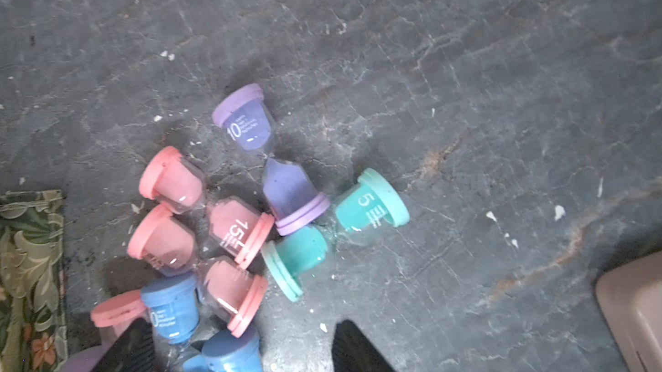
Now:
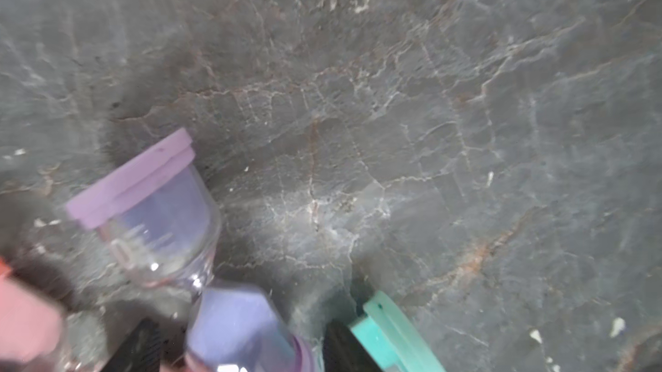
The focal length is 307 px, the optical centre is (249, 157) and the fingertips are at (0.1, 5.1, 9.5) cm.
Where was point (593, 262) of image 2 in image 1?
[524, 164]
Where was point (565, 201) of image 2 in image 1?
[489, 123]
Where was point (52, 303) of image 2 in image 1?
[198, 178]
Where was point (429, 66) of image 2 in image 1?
[383, 54]
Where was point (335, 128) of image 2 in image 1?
[334, 90]
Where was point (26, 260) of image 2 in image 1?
[186, 159]
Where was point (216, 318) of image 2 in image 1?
[276, 177]
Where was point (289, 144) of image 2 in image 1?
[310, 99]
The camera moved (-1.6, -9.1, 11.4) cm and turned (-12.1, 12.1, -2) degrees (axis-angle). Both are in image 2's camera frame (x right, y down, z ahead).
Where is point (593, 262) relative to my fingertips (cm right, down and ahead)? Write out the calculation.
In image 1: (524, 164)
Lens distortion: small
Corrected for the turn = (524, 164) rotated by (12.1, -12.1, 2) degrees = (428, 109)
Disparity in x = 428 - 593 = -165 px
Pixels from centre = 428 - 249 = 179 px
Depth = (focal length * move right - pixels from centre * move ahead) / disparity = (307 * (-1.6) - 179 * 11.4) / (-165) = (-491.2 - 2040.6) / (-165) = -2531.8 / (-165) = 15.3 cm
Right of the camera ≈ 17.2 cm
Down from the camera ≈ 4.9 cm
Offset = (right, down, depth) - fingertips = (17.2, 4.9, 15.3) - (0.1, 5.1, 9.5) = (17.1, -0.2, 5.8) cm
Between the fingers? no
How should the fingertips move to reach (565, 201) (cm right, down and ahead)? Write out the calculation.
In image 1: (489, 123)
Lens distortion: small
Corrected for the turn = (489, 123) rotated by (12.1, -12.1, 2) degrees = (407, 70)
Disparity in x = 407 - 565 = -158 px
Pixels from centre = 407 - 249 = 158 px
Depth = (focal length * move right - pixels from centre * move ahead) / disparity = (307 * (-1.6) - 158 * 11.4) / (-158) = (-491.2 - 1801.2) / (-158) = -2292.4 / (-158) = 14.5 cm
Right of the camera ≈ 15.0 cm
Down from the camera ≈ 1.9 cm
Offset = (right, down, depth) - fingertips = (15.0, 1.9, 14.5) - (0.1, 5.1, 9.5) = (14.9, -3.2, 5.0) cm
Between the fingers? no
